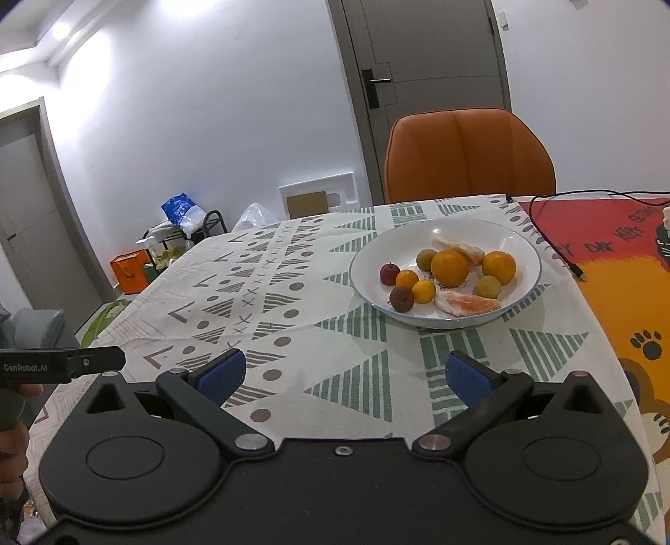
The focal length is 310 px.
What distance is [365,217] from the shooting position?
56.3 cm

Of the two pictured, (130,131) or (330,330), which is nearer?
(330,330)

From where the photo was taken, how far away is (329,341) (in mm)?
305

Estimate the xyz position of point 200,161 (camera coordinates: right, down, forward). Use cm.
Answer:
(-94.1, -75.9, 179.4)

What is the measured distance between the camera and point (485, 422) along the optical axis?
0.06 metres

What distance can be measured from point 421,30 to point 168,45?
156.7 centimetres

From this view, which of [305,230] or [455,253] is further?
[305,230]

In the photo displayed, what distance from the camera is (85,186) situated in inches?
76.46

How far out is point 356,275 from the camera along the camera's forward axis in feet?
1.10

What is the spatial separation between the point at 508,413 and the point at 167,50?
232.8 centimetres

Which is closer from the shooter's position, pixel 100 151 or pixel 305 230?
pixel 305 230

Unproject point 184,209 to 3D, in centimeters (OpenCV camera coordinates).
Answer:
(-106.1, -45.1, 185.4)

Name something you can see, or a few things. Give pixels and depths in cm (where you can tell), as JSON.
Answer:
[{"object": "fruit-filled white bowl", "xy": [524, 294], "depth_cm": 24.1}, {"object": "red mat", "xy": [620, 235]}]

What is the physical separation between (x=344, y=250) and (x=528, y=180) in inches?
23.32

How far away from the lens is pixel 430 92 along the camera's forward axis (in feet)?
4.70

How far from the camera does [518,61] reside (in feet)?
3.58

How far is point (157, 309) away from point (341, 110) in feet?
4.97

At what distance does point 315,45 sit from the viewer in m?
1.36
